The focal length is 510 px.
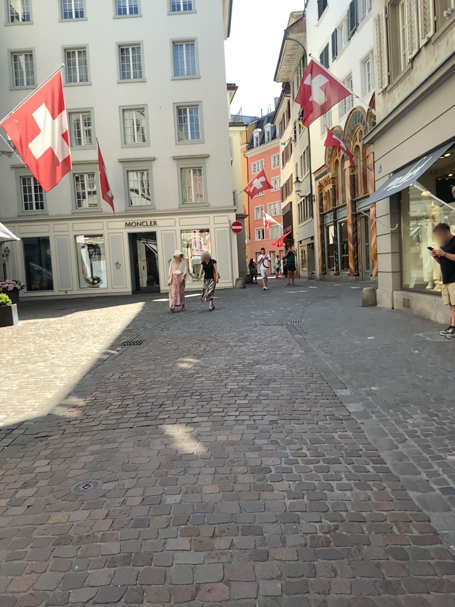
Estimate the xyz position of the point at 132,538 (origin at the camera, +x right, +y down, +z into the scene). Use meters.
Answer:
(-0.45, 1.12, 2.39)

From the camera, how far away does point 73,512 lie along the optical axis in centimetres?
269

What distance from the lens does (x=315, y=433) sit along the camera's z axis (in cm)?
371

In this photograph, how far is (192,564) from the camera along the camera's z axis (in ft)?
7.09

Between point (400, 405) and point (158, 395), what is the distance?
2204 mm

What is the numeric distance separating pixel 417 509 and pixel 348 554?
58 centimetres

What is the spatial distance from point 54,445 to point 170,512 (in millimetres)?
1492

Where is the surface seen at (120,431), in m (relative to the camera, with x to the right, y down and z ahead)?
(-0.83, 1.01, 3.92)

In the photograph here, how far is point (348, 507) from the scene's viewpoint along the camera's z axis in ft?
8.58

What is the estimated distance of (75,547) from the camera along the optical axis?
7.72 ft

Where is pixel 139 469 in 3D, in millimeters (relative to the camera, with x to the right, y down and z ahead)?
(-557, 1054, 3180)

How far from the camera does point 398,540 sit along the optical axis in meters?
2.32

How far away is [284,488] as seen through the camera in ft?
9.30

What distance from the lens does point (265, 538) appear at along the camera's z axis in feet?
7.68

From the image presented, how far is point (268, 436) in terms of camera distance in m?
3.68
